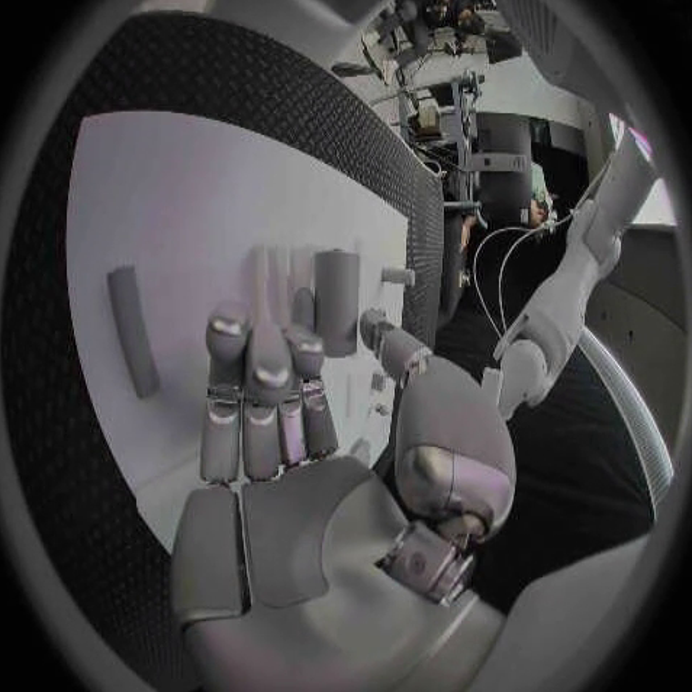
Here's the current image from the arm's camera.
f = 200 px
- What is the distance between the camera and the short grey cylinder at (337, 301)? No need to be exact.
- ~13 centimeters.
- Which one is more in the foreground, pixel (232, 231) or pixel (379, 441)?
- Pixel (232, 231).
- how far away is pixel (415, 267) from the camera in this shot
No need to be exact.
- ~38 centimeters.
